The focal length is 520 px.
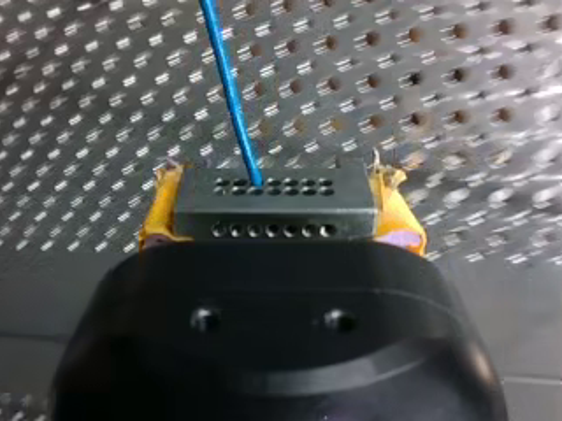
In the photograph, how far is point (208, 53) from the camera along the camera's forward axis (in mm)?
279

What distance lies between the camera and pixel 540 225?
26.4cm

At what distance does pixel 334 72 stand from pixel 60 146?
0.170 metres

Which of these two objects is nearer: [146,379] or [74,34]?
[146,379]

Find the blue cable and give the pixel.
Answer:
[230, 97]

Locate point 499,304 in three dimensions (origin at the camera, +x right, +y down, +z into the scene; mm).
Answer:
(113, 49, 279)

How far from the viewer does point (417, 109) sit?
10.31 inches

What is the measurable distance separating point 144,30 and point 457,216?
19.2 cm

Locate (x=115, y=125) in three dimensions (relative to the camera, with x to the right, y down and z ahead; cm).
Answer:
(-9.6, -5.0, 30.3)

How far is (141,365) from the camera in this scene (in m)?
0.070

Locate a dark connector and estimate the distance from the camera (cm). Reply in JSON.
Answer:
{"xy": [273, 218], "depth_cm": 11.4}

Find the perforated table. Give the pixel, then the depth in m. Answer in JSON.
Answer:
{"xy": [18, 132], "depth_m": 0.319}

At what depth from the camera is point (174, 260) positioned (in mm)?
88

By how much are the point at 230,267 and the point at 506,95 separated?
20.9cm

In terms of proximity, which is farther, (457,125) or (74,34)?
(74,34)

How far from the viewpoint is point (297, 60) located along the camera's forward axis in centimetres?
26.8

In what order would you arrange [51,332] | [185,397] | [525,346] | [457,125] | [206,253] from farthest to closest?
[51,332] > [525,346] > [457,125] > [206,253] > [185,397]

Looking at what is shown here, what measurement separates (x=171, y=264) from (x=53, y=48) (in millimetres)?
259

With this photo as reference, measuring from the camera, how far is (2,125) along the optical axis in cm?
32.0

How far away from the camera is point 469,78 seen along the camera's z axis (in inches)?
9.96
